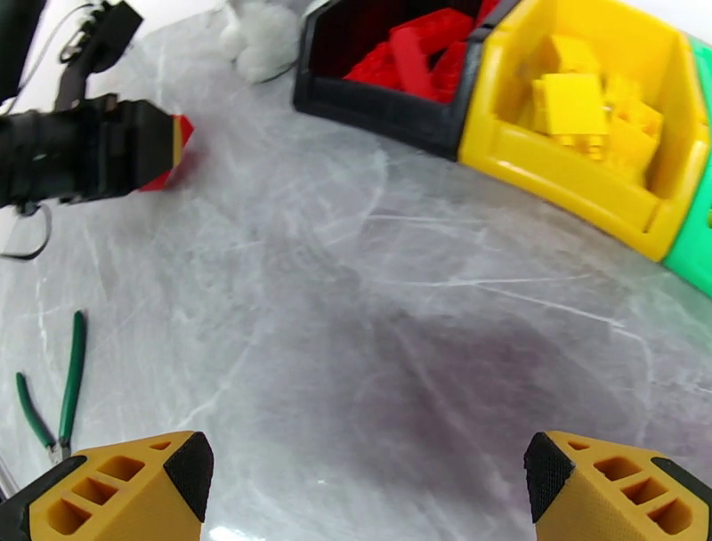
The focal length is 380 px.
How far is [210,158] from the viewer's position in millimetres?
270

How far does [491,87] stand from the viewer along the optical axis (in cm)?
15.7

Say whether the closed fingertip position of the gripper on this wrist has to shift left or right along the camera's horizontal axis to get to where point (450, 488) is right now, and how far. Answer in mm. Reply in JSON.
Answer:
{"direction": "right", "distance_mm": 37}

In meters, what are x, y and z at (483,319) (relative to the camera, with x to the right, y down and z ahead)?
(0.058, 0.022, 0.176)

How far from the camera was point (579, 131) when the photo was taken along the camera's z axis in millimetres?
148

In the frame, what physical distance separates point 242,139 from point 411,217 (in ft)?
0.51

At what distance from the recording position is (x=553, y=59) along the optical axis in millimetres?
213

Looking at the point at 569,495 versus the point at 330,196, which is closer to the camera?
the point at 569,495

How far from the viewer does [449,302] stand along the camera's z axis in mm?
183

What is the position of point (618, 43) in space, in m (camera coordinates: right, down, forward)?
(0.189, -0.172, 0.184)

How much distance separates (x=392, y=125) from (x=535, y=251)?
103mm

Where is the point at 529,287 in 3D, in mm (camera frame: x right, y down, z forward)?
(83, 7, 177)

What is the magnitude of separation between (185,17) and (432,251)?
62.1 cm

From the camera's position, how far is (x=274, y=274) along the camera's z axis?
0.21 m

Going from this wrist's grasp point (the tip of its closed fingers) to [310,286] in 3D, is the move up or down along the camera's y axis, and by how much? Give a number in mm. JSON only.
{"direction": "up", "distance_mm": 42}

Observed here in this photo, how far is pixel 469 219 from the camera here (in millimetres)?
199

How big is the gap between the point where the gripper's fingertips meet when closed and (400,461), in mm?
78

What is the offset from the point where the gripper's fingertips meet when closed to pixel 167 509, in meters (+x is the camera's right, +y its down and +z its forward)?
(-0.048, 0.006, -0.026)

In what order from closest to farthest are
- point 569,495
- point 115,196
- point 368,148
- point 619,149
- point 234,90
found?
point 569,495, point 619,149, point 115,196, point 368,148, point 234,90

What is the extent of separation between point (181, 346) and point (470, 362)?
0.544 feet

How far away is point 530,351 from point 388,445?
0.263 feet

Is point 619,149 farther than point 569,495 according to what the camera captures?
Yes

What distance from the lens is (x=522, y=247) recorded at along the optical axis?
186 mm

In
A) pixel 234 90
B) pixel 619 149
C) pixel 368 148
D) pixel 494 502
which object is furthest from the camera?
pixel 234 90

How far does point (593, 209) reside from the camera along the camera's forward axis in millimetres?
152

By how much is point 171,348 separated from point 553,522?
0.22 m

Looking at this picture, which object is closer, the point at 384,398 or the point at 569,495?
the point at 569,495
